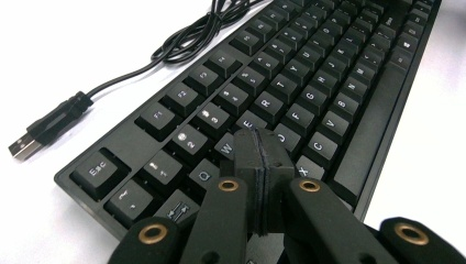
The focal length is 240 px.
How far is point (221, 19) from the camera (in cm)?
19.5
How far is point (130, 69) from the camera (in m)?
0.169
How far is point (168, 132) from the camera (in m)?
0.125
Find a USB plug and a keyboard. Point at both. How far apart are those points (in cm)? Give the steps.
USB plug: pixel (48, 128), depth ~ 12.7 cm
Keyboard: pixel (306, 76), depth ~ 15.8 cm
Gap in the image plane ~ 15.1 cm
Depth gap = 15.8 - 12.7 = 3.1 cm
Distance = sqrt(gap in the image plane**2 + depth gap**2) = sqrt(15.1**2 + 3.1**2) = 15.4 cm
